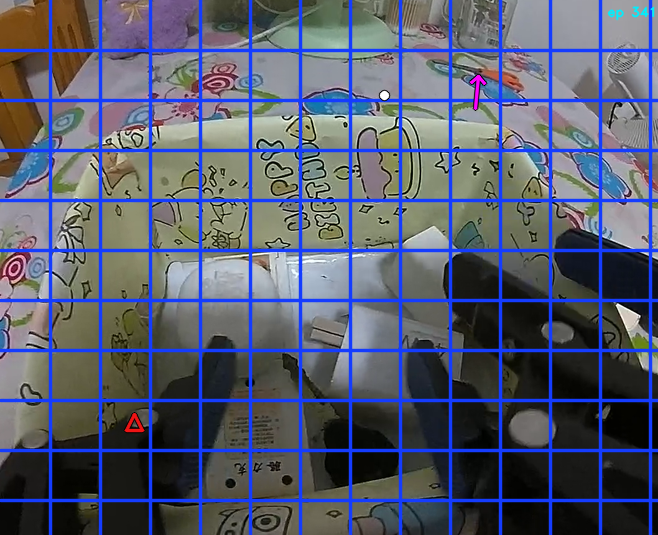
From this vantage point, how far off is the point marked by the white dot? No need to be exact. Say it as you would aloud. Thirty-six centimetres.
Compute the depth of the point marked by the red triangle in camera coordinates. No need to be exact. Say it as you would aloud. Seven centimetres.
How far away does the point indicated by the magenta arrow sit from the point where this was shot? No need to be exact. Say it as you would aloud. Forty-two centimetres.
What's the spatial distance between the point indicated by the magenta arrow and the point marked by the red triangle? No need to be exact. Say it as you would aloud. Fifty-one centimetres.
